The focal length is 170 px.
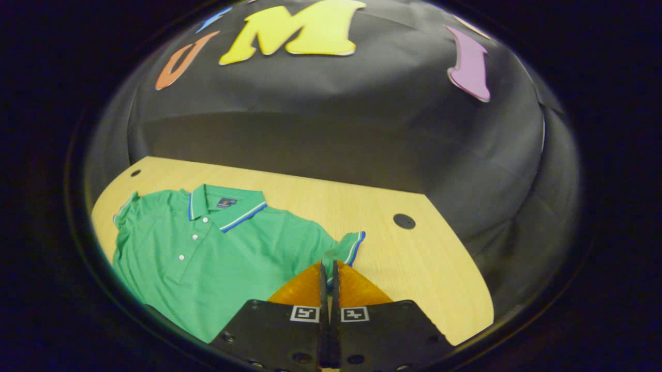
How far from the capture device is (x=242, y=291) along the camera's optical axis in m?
0.142

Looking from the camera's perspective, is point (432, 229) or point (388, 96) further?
point (432, 229)

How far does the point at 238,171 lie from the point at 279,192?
0.528 feet

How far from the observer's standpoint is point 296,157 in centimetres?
38.7

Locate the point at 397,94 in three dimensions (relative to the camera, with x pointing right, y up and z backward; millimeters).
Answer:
(131, 219, -263)

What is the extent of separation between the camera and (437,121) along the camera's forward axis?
28.6 cm

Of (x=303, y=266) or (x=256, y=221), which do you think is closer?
(x=303, y=266)

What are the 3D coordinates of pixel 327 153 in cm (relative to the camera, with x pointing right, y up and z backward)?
(-1.2, 9.9, -37.6)

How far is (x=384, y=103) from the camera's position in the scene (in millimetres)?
279

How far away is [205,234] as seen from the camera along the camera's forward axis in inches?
7.73

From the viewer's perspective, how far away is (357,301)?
0.075 meters

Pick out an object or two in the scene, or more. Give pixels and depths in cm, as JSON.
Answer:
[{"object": "collar", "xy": [227, 206], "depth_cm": 26.7}]

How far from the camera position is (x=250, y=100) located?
0.281 metres

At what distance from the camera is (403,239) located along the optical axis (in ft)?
0.921

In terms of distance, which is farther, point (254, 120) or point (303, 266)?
point (254, 120)

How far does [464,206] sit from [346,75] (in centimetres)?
51.1

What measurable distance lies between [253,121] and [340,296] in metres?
0.387

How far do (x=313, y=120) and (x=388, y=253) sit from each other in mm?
323
